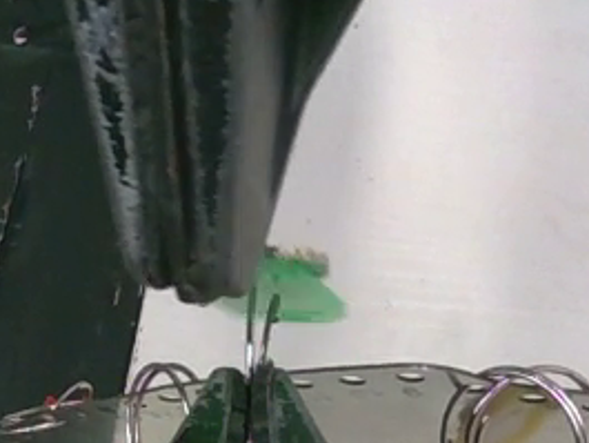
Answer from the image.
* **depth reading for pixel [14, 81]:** 41.6 cm
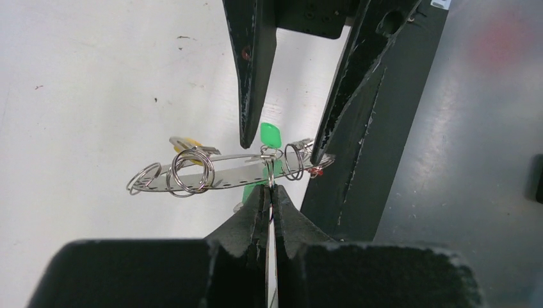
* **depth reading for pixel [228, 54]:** 39.8 cm
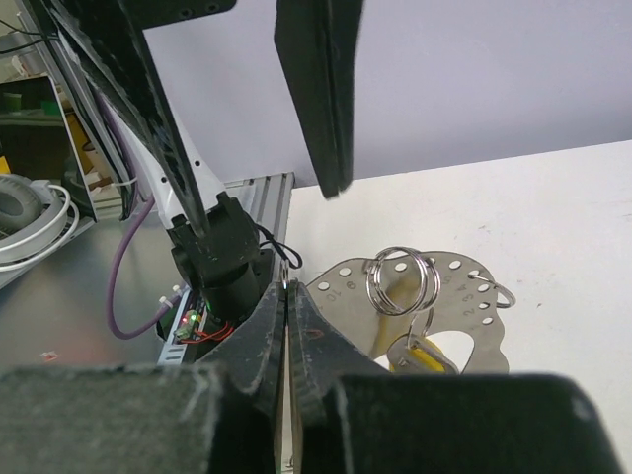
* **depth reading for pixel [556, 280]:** 44.9 cm
